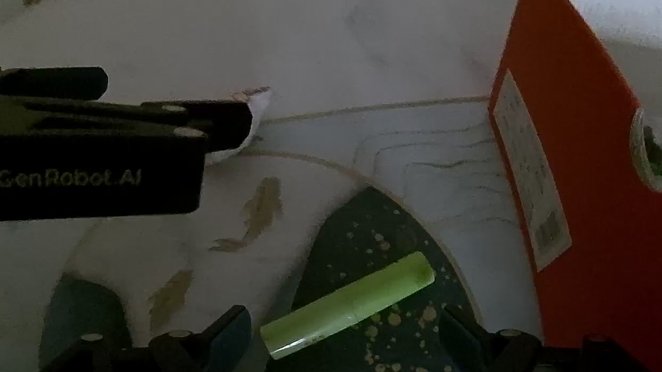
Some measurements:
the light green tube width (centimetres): 1.8
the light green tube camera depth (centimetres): 17.2
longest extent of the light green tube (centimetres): 8.3
